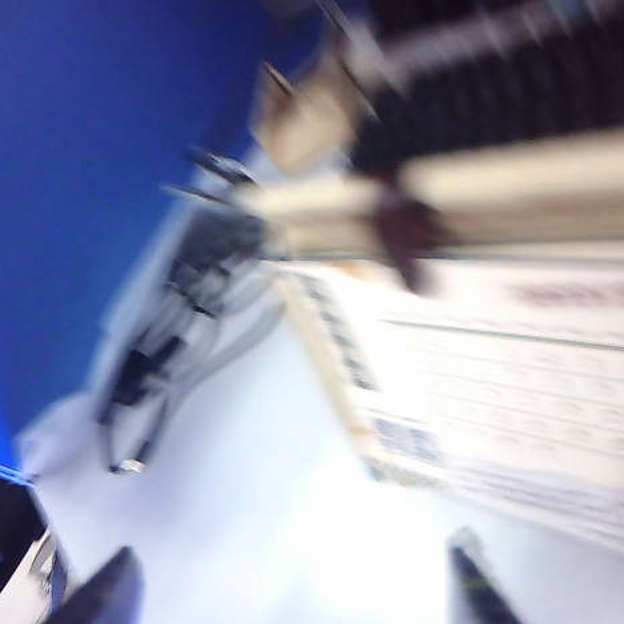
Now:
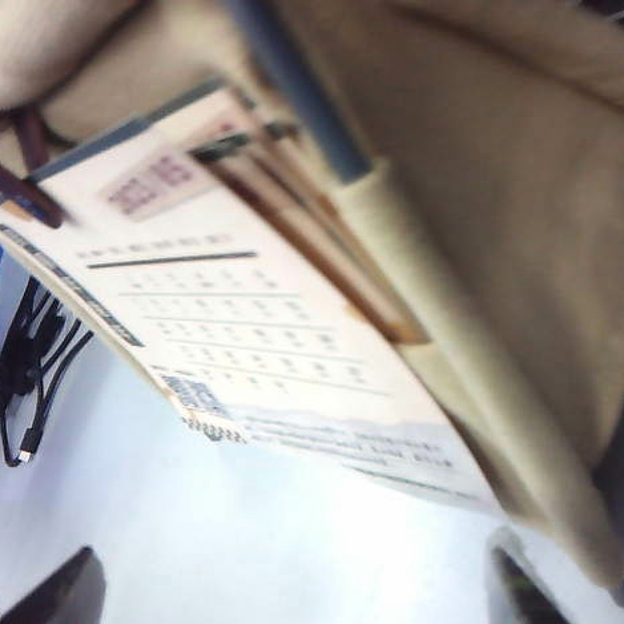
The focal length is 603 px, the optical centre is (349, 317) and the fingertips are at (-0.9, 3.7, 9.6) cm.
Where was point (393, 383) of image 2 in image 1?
out of view
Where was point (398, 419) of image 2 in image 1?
out of view
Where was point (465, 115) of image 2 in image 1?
out of view
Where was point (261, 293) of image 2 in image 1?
[619, 378]
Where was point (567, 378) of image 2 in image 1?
out of view
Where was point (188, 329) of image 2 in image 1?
[468, 388]
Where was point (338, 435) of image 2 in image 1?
[591, 499]
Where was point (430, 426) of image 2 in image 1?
out of view
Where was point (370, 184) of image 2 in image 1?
out of view
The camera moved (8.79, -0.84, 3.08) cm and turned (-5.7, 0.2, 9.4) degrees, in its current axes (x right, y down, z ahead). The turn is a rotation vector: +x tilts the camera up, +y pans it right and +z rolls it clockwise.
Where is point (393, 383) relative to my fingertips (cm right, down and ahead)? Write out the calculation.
Same point in image 1: out of view, so can't triangulate
Estimated depth ≈ 12.6 cm
Right of the camera = (x - centre x) × depth / focal length = (393 - 349) × 12.6 / 603 = 0.9 cm
Down from the camera = (y - centre y) × depth / focal length = (383 - 317) × 12.6 / 603 = 1.4 cm
From the fingertips = (right, down, depth) - fingertips = (0.9, 1.4, 12.6) - (-0.9, 3.7, 9.6) = (1.8, -2.3, 3.0) cm
Between the fingers? no
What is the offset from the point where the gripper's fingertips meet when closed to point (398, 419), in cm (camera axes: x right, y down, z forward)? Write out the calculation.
Same point in image 1: out of view, so can't triangulate
Estimated depth ≈ 13.7 cm
Right of the camera = (x - centre x) × depth / focal length = (398 - 349) × 13.7 / 603 = 1.1 cm
Down from the camera = (y - centre y) × depth / focal length = (419 - 317) × 13.7 / 603 = 2.3 cm
From the fingertips = (right, down, depth) - fingertips = (1.1, 2.3, 13.7) - (-0.9, 3.7, 9.6) = (2.0, -1.4, 4.1) cm
Between the fingers? no
